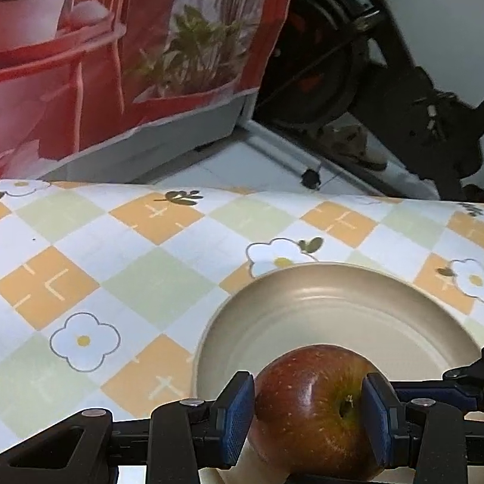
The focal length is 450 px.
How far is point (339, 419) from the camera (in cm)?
14.8
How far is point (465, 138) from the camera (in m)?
1.067
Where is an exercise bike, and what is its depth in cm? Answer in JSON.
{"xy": [322, 73], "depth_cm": 117.0}
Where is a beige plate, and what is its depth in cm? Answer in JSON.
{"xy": [352, 307], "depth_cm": 31.2}
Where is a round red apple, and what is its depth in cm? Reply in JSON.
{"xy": [306, 428], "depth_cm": 14.5}
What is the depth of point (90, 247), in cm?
29.3
